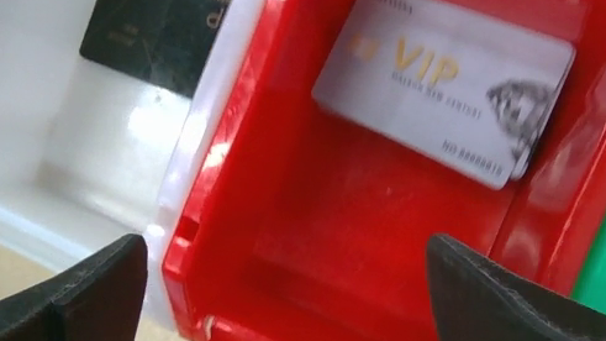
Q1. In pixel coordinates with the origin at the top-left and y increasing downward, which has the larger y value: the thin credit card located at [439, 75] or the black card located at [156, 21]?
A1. The thin credit card.

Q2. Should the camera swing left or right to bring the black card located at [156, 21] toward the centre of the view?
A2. Left.

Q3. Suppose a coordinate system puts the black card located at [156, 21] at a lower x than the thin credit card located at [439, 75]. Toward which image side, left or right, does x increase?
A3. Right.

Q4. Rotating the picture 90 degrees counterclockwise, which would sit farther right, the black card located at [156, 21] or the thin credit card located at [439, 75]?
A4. The thin credit card.

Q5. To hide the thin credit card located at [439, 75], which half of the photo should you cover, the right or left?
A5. Right.

